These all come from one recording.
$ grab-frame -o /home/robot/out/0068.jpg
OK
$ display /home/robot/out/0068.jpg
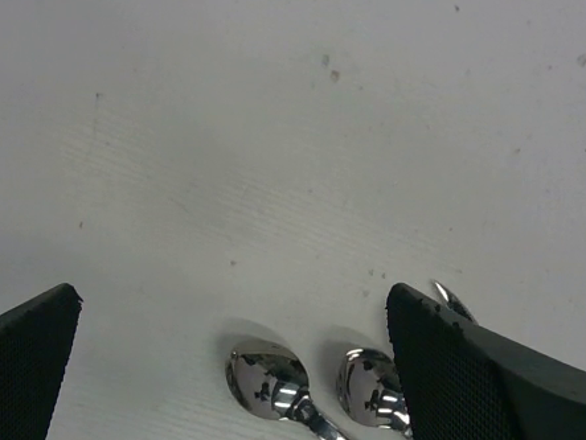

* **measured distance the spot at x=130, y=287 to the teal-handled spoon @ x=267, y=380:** 3.7 in.
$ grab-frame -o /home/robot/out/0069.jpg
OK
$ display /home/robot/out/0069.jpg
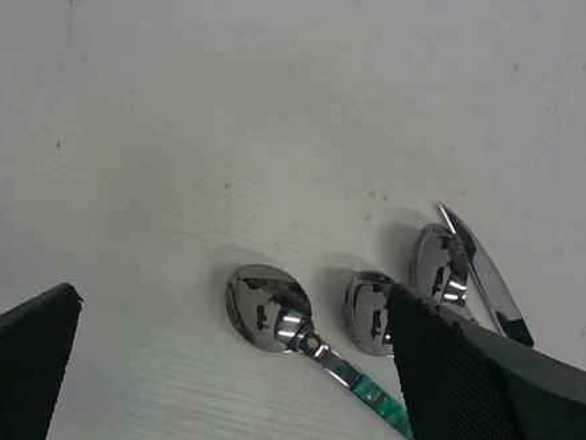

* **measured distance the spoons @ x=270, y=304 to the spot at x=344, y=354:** 2.7 in.
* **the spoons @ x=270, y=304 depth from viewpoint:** 10.2 in.
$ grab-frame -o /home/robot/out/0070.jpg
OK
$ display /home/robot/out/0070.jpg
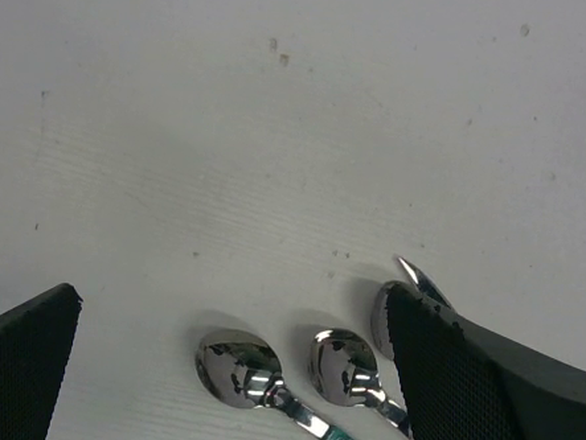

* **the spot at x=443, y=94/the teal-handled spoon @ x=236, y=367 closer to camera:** The teal-handled spoon @ x=236, y=367.
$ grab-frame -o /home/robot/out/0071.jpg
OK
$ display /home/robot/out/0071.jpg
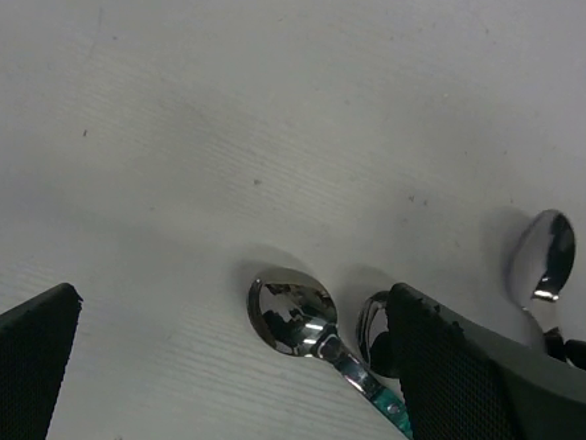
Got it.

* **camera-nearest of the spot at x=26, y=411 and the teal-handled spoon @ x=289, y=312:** The spot at x=26, y=411.
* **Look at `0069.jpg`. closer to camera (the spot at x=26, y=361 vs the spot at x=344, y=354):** The spot at x=26, y=361.
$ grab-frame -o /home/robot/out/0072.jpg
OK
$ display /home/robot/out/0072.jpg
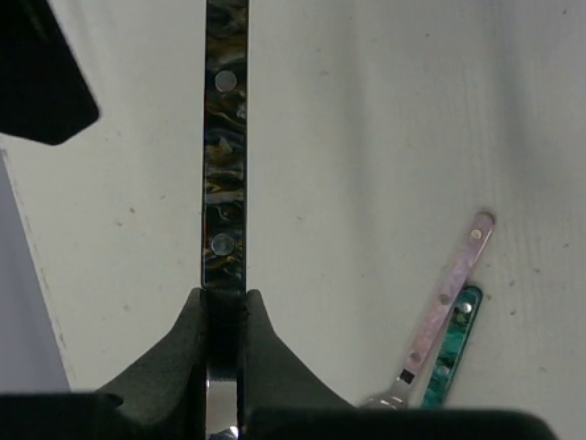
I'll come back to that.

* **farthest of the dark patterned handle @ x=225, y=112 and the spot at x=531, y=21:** The spot at x=531, y=21.
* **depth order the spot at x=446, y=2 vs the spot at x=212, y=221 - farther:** The spot at x=446, y=2.
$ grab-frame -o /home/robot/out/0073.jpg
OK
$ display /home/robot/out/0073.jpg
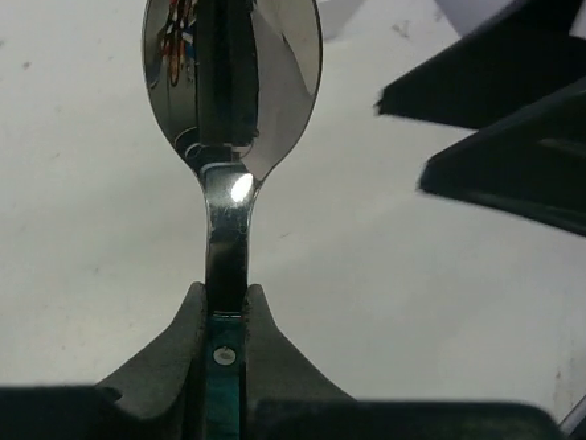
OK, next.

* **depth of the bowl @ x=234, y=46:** 4.9 in.
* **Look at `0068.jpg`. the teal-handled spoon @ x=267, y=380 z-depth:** 10.9 in.
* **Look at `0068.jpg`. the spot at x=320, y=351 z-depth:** 12.4 in.
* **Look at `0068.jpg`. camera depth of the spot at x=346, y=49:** 13.0 in.
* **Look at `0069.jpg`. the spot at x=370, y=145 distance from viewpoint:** 12.2 in.
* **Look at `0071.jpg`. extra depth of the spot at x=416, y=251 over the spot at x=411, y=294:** 6.3 in.
